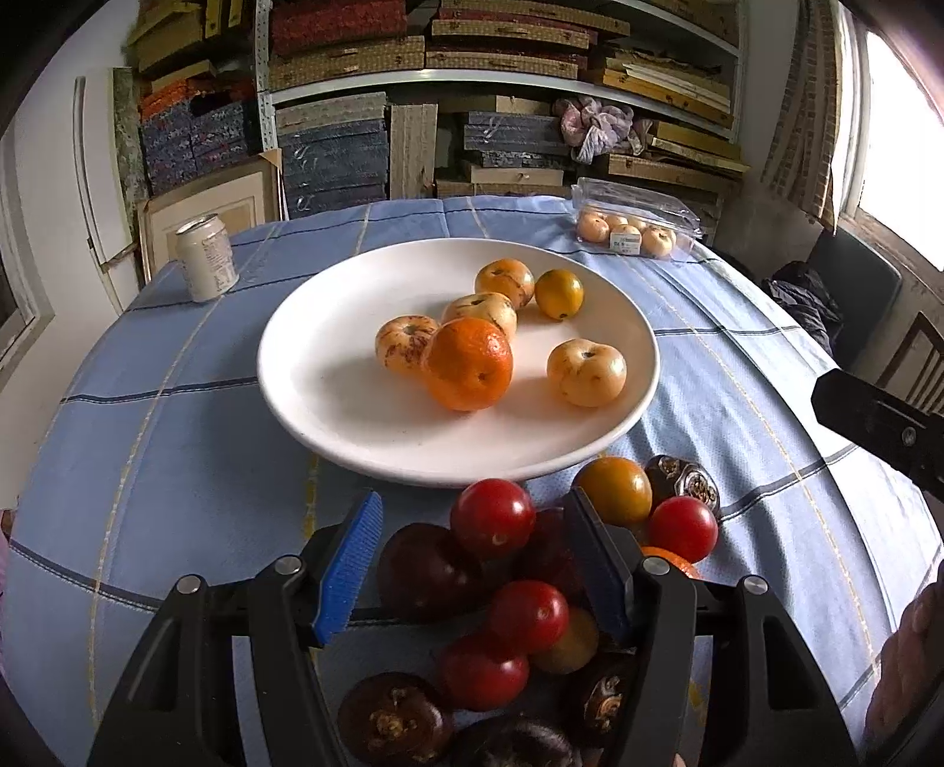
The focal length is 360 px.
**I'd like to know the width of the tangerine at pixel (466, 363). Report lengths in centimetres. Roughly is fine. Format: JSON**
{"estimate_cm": 4}

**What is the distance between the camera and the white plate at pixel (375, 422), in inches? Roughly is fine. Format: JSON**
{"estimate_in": 8}

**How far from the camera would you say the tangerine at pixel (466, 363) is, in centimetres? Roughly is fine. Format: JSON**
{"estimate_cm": 17}

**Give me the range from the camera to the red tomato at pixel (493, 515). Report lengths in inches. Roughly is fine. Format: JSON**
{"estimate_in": 4}

